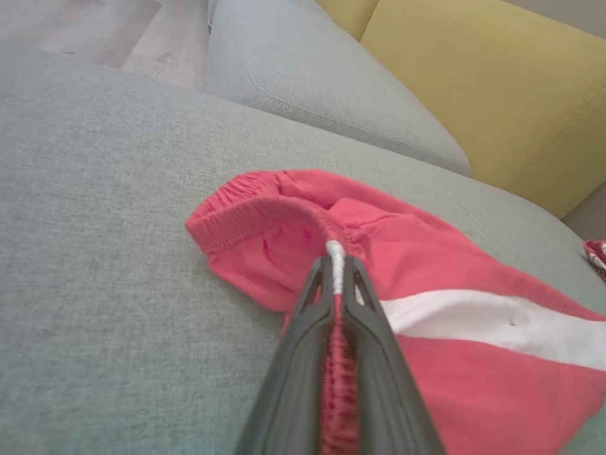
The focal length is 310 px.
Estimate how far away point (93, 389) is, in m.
0.10
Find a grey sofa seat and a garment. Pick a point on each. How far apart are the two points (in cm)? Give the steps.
Grey sofa seat: pixel (104, 348), depth ≈ 10.8 cm
Garment: pixel (516, 356), depth ≈ 15.1 cm
Gap in the image plane ≈ 17.4 cm
Depth gap = 15.1 − 10.8 = 4.3 cm
Total distance = √(gap in the image plane² + depth gap²) = √(17.4² + 4.3²) = 17.9 cm
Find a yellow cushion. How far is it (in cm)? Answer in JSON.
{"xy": [541, 97], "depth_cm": 65.3}
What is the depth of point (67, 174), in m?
0.15
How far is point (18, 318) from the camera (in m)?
0.10
